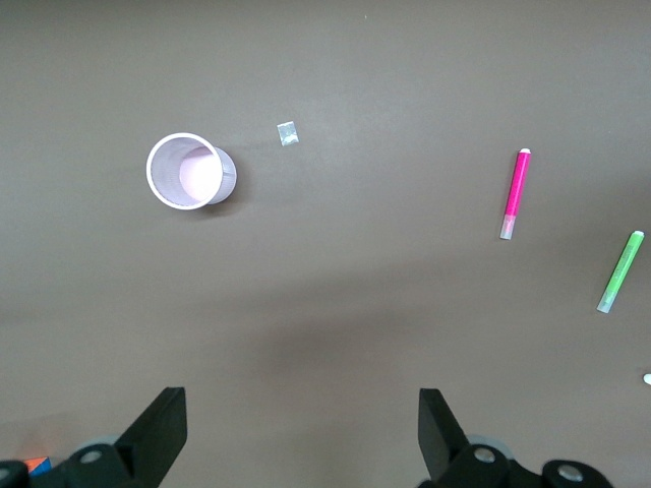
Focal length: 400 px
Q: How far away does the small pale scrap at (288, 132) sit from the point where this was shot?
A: Roughly 553 mm.
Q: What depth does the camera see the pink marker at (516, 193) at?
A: Somewhere near 565 mm.
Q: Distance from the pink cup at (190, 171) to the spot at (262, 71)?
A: About 170 mm, straight-line.
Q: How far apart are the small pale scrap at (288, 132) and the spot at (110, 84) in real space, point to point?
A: About 253 mm.
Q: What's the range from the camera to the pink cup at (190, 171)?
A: It's roughly 549 mm from the lens.
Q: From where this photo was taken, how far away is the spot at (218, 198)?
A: I'd say 526 mm.
